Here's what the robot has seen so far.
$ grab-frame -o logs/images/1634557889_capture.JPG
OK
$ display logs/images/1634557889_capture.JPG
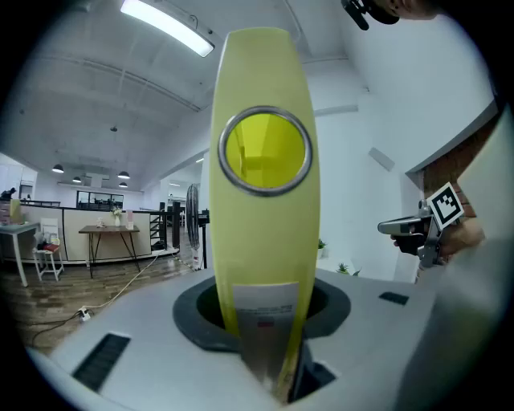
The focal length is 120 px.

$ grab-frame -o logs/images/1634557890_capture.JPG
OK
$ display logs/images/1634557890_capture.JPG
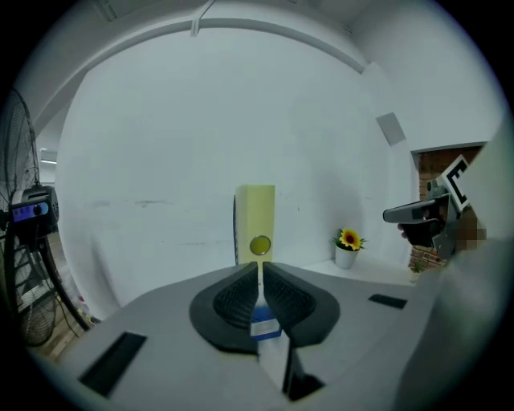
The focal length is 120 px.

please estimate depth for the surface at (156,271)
36.5 cm
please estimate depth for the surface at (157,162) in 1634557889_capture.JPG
321.7 cm
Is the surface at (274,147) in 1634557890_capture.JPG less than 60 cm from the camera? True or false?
true
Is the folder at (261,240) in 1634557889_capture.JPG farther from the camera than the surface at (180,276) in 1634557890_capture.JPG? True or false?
false
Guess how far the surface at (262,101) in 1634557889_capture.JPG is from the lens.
6.0 cm
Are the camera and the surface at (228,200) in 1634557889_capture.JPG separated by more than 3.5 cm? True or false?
true
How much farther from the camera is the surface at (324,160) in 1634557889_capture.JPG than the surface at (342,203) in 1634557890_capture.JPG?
45.4 cm
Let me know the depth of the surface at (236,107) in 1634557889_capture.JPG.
6.0 cm
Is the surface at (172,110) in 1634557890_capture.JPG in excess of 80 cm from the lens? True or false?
false
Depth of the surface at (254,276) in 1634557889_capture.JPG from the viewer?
6.1 cm
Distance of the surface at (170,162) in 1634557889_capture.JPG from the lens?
268.5 cm
